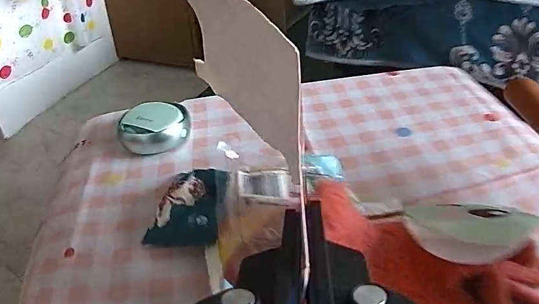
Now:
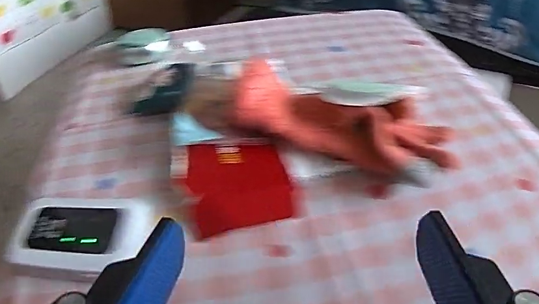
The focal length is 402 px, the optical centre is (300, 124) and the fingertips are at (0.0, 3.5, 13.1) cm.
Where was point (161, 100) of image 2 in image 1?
[184, 228]
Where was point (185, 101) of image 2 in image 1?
[221, 235]
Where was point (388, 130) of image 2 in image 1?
[506, 285]
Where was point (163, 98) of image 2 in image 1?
[188, 225]
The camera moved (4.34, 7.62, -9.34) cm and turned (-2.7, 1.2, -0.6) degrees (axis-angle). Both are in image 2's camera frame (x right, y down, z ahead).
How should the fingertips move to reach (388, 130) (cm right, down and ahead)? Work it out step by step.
In image 1: (506, 285)
Lens distortion: too large to triangulate
Depth by eye ≈ 27.1 cm
Right of the camera = (x − centre x) × depth / focal length = (388 − 300) × 27.1 / 402 = 5.9 cm
Down from the camera = (y − centre y) × depth / focal length = (130 − 124) × 27.1 / 402 = 0.4 cm
From the fingertips = (right, down, depth) − fingertips = (5.9, 0.4, 27.1) − (0.0, 3.5, 13.1) = (5.9, -3.1, 14.0) cm
Between the fingers? no
